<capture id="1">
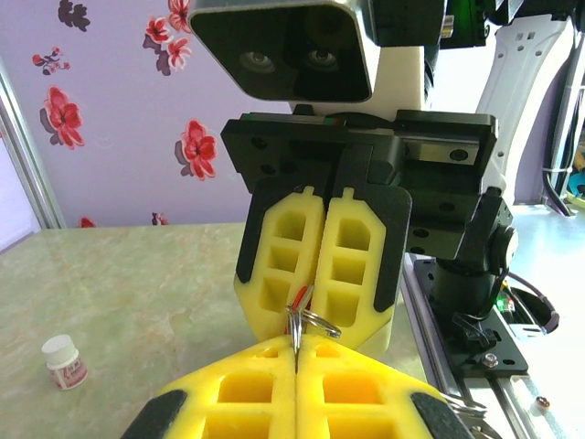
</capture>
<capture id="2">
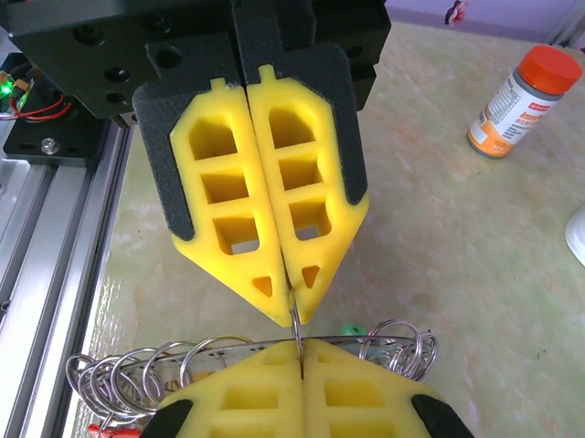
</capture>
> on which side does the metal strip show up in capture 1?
Left
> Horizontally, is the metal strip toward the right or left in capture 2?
Left
